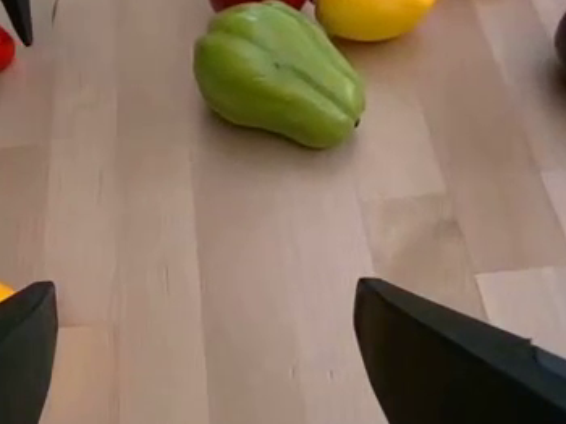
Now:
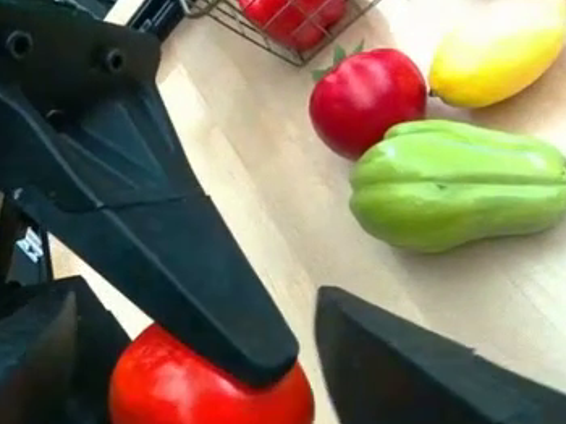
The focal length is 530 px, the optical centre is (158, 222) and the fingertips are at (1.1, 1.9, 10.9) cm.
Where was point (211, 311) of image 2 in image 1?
out of view
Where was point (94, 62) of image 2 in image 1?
out of view
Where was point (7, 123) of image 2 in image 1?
out of view
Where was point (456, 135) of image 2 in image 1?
[311, 32]
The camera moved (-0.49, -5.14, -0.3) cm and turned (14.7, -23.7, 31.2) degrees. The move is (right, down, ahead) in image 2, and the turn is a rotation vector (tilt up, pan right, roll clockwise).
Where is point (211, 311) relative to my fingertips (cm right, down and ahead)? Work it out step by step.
Same point in image 1: out of view, so can't triangulate
Estimated depth ≈ 8.4 cm
Right of the camera = (x - centre x) * depth / focal length = (211 - 158) * 8.4 / 530 = 0.8 cm
Down from the camera = (y - centre y) * depth / focal length = (311 - 222) * 8.4 / 530 = 1.4 cm
From the fingertips = (right, down, depth) - fingertips = (0.8, 1.4, 8.4) - (1.1, 1.9, 10.9) = (-0.3, -0.5, -2.5) cm
Would closing now pinch that exact spot? maybe
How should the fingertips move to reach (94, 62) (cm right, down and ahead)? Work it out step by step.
Same point in image 1: out of view, so can't triangulate
Estimated depth ≈ 11.3 cm
Right of the camera = (x - centre x) * depth / focal length = (94 - 158) * 11.3 / 530 = -1.4 cm
Down from the camera = (y - centre y) * depth / focal length = (62 - 222) * 11.3 / 530 = -3.4 cm
From the fingertips = (right, down, depth) - fingertips = (-1.4, -3.4, 11.3) - (1.1, 1.9, 10.9) = (-2.5, -5.3, 0.4) cm
Would closing now pinch that exact spot? no
